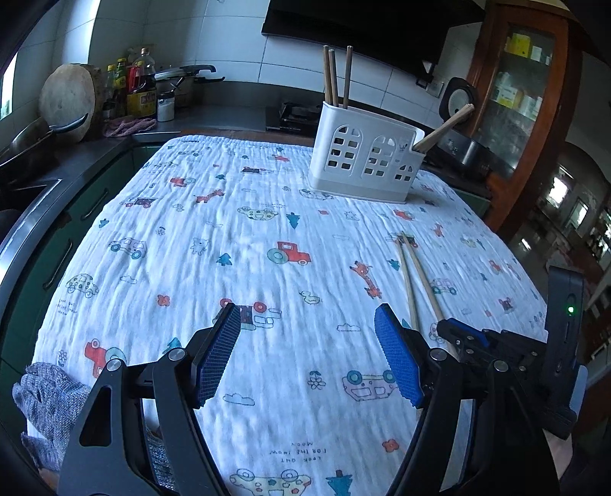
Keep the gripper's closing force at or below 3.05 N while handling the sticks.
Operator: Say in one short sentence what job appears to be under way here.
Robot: Chopsticks seem to be getting picked up and put into a white plastic holder.
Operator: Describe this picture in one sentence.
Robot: Grippers reach over a kitchen surface covered with a cartoon-print cloth, where a white utensil holder stands and some chopsticks lie loose.
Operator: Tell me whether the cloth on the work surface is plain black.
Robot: No, it's white with colourful prints.
Operator: The chopsticks at column 421, row 272 and the holder at column 365, row 160: which is further from the camera?
Robot: the holder
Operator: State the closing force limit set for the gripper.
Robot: The closing force limit is 3.05 N.
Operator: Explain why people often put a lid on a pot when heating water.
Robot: A lid traps heat and steam, so the water boils sooner and uses less energy.
